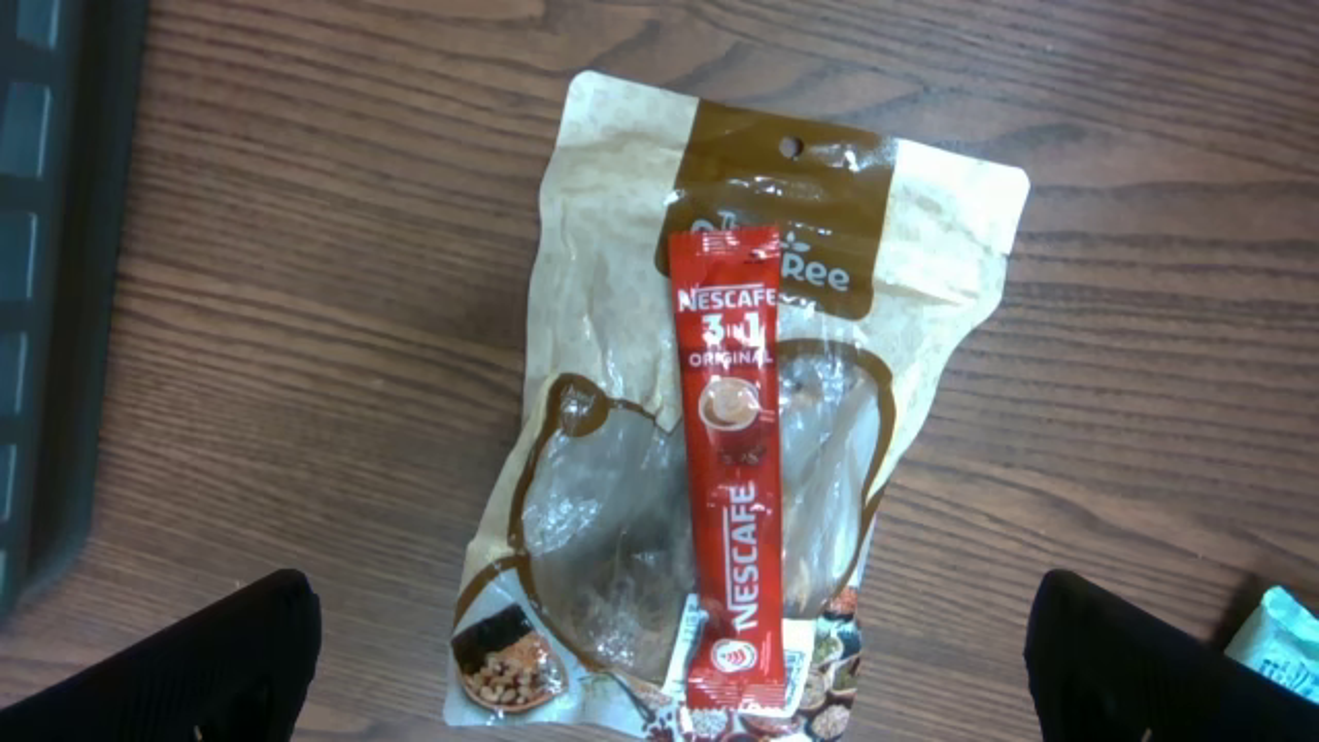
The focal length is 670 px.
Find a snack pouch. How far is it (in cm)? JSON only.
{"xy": [891, 213], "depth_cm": 21.7}
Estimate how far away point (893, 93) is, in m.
0.223
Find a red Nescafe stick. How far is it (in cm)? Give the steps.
Pixel: (722, 260)
Edge pixels: (690, 470), (778, 467)
Size in pixels = sqrt((778 - 690)**2 + (470 - 467)**2) = 88 px
True size ~ 2.7 cm
Distance from the camera = focal length * true size / size in pixels = 670 * 2.7 / 88 = 20.6 cm
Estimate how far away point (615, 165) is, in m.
0.216
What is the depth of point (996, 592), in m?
0.248
